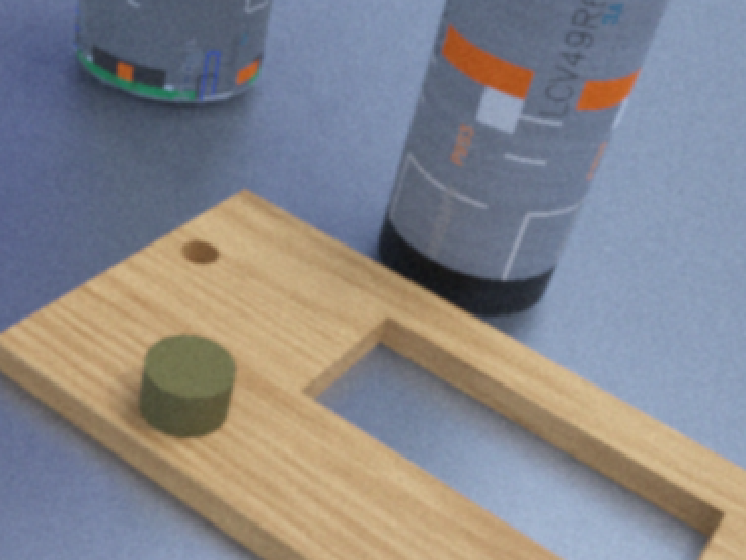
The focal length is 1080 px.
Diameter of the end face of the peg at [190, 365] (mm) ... 23
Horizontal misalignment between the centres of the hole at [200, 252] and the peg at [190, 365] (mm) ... 66
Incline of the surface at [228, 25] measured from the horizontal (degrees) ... 90
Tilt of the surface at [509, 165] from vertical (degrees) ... 0
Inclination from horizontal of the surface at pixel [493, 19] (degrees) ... 90
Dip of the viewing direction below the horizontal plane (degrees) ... 36
